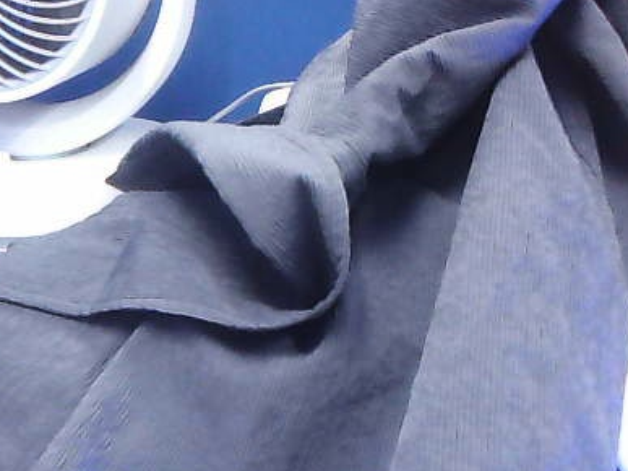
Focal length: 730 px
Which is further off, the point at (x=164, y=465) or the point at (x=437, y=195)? the point at (x=437, y=195)
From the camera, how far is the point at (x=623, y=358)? roughly 23 cm
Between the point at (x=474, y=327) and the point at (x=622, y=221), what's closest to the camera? the point at (x=474, y=327)
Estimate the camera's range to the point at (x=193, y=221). roughly 29 cm
